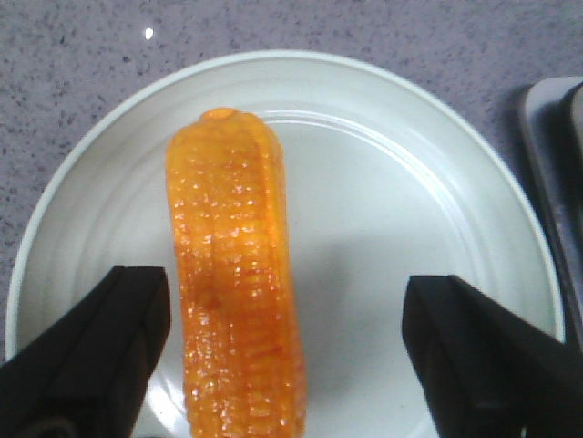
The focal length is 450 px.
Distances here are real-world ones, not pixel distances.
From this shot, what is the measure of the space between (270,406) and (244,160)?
0.08 meters

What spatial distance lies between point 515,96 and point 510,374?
0.19 metres

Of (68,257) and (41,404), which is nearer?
(41,404)

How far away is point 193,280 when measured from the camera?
0.14 meters

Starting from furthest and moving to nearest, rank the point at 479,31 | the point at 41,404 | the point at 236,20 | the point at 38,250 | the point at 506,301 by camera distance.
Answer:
1. the point at 479,31
2. the point at 236,20
3. the point at 506,301
4. the point at 38,250
5. the point at 41,404

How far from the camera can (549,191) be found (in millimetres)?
197

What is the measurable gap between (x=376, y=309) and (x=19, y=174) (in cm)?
15.6

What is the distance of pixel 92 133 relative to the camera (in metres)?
0.16

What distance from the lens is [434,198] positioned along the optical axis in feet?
0.65

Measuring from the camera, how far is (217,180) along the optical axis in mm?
149

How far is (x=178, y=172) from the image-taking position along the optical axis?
15.0cm

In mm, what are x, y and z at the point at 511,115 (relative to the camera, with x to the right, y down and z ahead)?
(110, -42, 225)

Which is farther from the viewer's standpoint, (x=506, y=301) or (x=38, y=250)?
(x=506, y=301)

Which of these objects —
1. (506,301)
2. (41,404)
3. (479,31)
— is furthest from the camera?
(479,31)

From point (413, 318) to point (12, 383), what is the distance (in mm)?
78

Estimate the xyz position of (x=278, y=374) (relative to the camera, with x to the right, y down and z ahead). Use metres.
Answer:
(-0.004, 0.054, 0.139)

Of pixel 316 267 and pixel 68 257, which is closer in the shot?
pixel 68 257

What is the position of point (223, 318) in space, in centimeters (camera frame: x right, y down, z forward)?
(-2.2, 3.8, 14.1)

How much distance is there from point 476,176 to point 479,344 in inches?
4.73

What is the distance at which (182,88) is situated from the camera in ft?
0.58

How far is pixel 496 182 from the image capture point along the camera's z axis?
18.7 centimetres

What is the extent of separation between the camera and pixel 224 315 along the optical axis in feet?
0.46

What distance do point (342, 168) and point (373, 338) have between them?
0.07 metres
